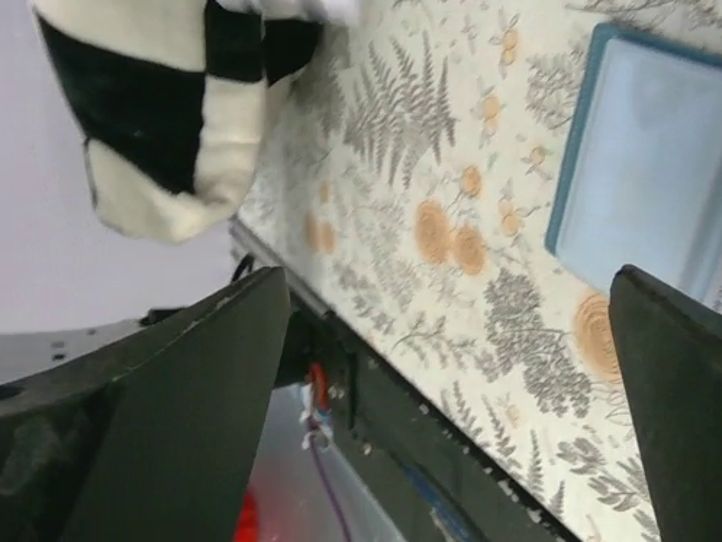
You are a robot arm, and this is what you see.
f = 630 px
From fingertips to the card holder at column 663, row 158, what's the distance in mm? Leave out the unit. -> 108
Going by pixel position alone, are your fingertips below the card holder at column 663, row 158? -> yes
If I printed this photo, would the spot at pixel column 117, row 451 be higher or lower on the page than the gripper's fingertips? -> lower
